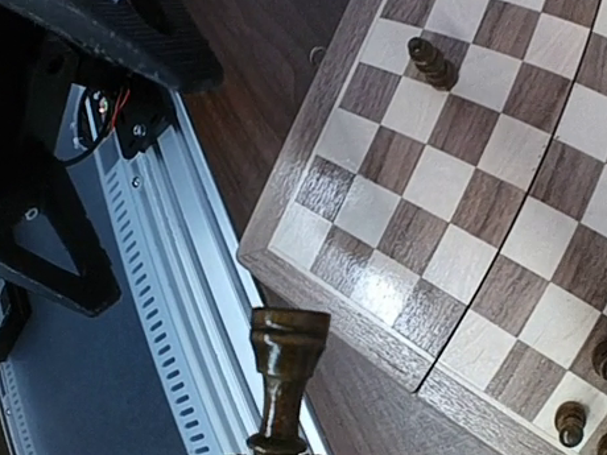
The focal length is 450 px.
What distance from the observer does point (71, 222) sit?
149 mm

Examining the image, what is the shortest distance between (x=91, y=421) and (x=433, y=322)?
37.4 cm

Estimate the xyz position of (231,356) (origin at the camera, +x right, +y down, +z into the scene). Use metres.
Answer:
(-0.051, 0.094, 0.312)

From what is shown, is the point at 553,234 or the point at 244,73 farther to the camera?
the point at 244,73

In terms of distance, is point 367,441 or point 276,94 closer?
point 367,441

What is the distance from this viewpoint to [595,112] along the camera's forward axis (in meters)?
0.18

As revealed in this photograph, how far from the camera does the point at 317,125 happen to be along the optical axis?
0.26m

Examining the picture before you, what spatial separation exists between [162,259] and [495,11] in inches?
11.74

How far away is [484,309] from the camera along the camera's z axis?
201mm

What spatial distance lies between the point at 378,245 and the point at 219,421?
0.605ft

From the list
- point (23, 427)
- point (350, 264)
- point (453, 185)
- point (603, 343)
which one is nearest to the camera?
point (603, 343)

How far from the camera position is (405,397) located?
242 mm

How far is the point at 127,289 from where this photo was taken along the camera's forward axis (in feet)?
1.24

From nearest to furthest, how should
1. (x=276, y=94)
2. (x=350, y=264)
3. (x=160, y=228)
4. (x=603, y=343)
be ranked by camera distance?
(x=603, y=343)
(x=350, y=264)
(x=276, y=94)
(x=160, y=228)

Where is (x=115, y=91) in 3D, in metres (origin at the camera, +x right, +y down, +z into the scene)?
(-0.180, -0.133, 0.394)

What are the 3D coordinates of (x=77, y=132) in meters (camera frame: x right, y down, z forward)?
(-0.252, -0.109, 0.451)

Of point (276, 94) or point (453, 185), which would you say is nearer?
point (453, 185)

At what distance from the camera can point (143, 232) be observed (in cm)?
37.1

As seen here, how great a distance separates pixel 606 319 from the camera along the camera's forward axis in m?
0.17

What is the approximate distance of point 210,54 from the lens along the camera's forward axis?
94 millimetres

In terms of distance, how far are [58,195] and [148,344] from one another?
236 millimetres

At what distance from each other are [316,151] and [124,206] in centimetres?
21.6

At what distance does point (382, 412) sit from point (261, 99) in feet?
0.75
